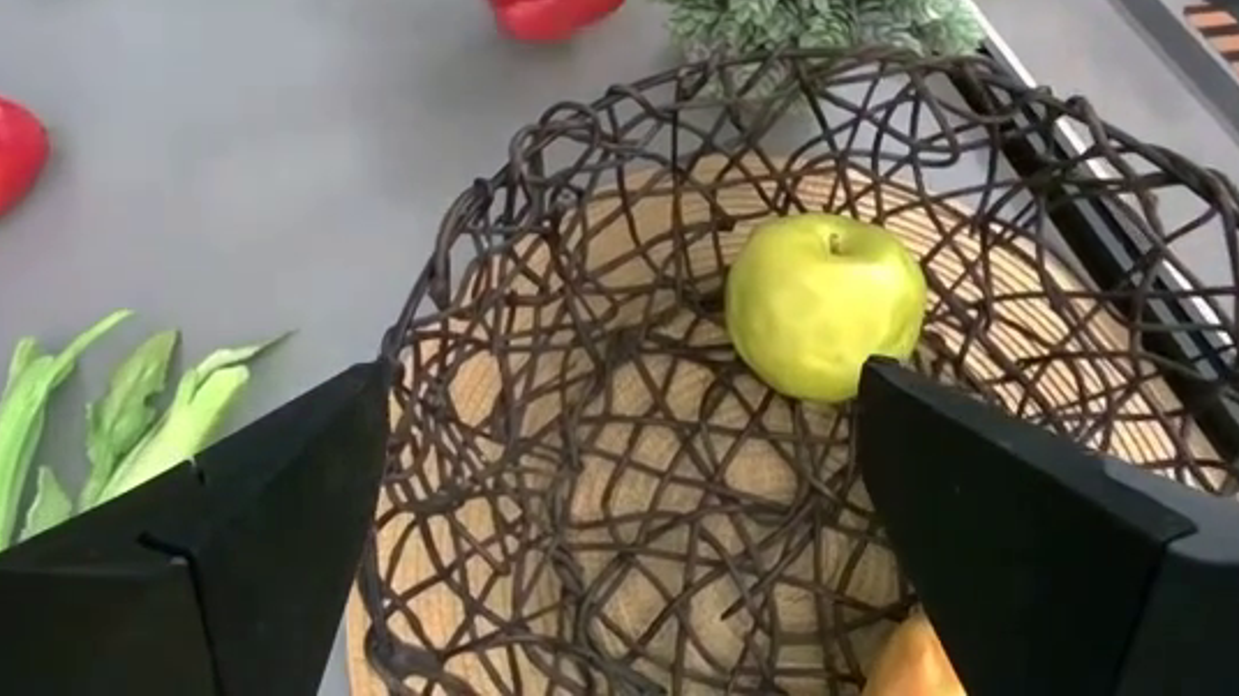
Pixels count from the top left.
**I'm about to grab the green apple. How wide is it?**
7.1 cm

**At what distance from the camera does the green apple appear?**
27.0 cm

